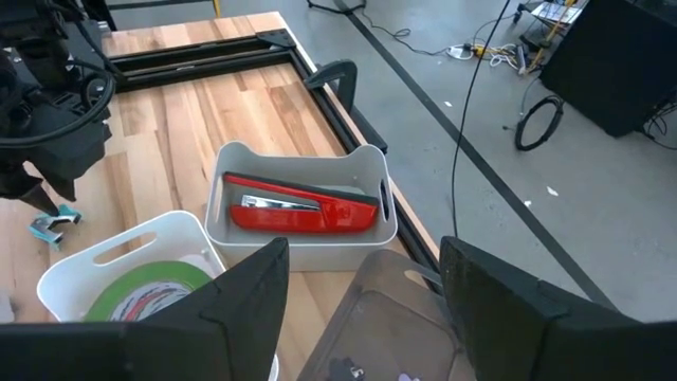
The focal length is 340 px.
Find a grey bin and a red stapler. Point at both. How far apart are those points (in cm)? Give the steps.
Grey bin: at (353, 174), depth ~ 45.1 cm
Red stapler: at (344, 213), depth ~ 40.4 cm
Gap in the image plane ~ 5.0 cm
Depth gap = 45.1 - 40.4 = 4.7 cm
Total distance = sqrt(gap in the image plane**2 + depth gap**2) = sqrt(5.0**2 + 4.7**2) = 6.9 cm
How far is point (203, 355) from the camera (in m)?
0.05
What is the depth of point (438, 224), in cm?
148.0
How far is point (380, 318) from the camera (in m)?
0.38
